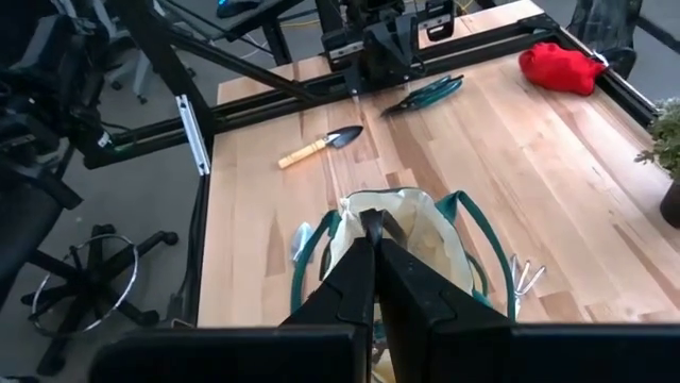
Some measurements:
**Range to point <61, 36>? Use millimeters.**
705 mm

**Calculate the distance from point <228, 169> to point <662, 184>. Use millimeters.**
695 mm

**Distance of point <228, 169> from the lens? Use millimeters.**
664 mm

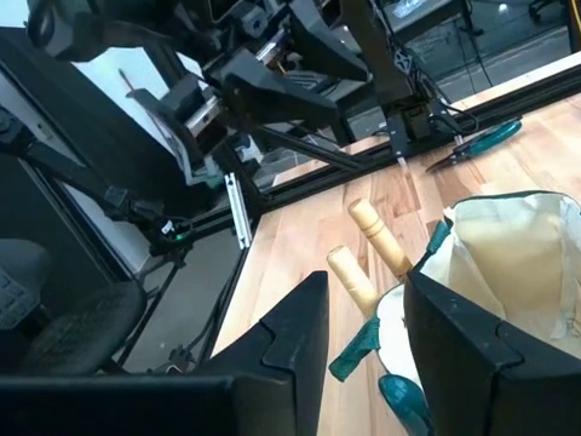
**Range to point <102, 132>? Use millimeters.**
2972 mm

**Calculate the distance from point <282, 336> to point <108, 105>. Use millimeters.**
3608 mm

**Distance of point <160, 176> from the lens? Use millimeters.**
3303 mm

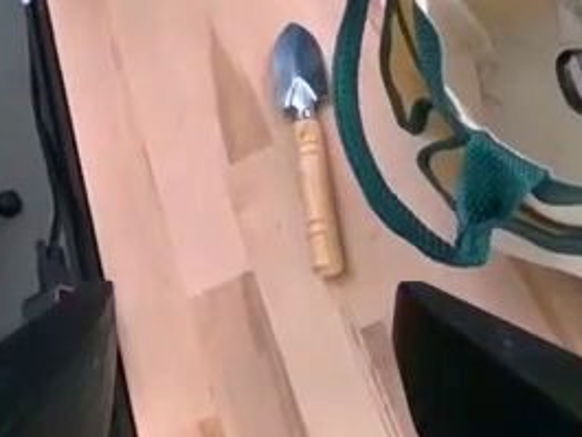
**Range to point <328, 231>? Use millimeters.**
396 mm

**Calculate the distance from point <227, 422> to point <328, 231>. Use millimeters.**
117 mm

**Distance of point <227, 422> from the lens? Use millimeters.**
387 mm

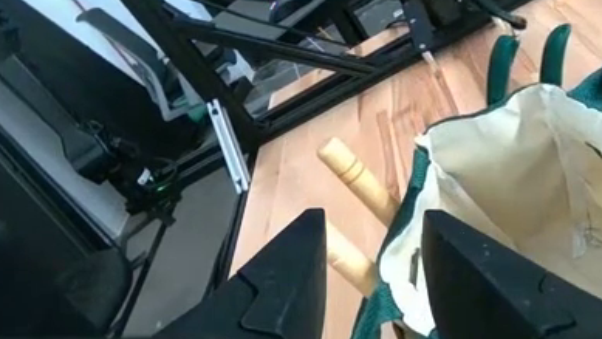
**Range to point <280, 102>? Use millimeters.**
868 mm

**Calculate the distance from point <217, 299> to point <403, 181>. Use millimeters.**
493 mm

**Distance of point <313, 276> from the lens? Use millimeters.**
81 mm

